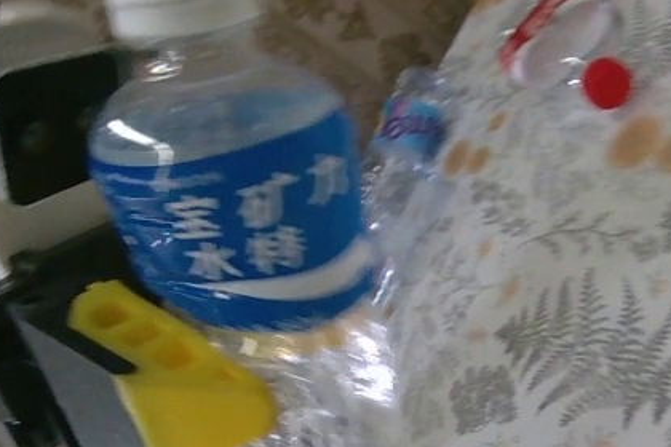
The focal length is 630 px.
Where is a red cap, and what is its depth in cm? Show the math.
Location: (606, 79)
Edges: (588, 64), (626, 101)
Apparent size = √((626 - 588)² + (101 - 64)²) = 53 px
Actual size ≈ 3.6 cm
Distance from the camera = focal length × actual size / apparent size = 630 × 3.6 / 53 = 42.8 cm
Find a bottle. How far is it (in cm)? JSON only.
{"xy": [226, 166], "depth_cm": 12.9}
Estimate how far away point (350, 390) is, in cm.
17.2
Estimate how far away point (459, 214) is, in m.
0.56
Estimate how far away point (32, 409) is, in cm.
19.3
